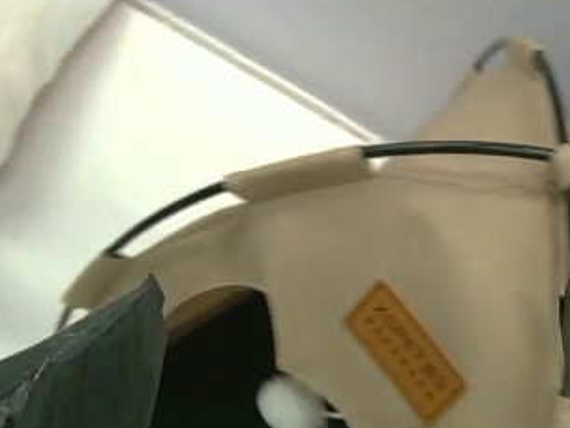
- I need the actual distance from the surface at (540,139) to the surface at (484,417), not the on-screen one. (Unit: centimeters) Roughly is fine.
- Around 13 cm.
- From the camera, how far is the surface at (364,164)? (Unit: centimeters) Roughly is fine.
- Around 33 cm.
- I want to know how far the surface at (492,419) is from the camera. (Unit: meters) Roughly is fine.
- Around 0.30 m.
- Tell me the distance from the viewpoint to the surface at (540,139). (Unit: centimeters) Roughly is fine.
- Around 34 cm.
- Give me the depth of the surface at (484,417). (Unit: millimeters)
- Around 303 mm.
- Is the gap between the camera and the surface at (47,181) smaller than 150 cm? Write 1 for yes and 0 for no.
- 1
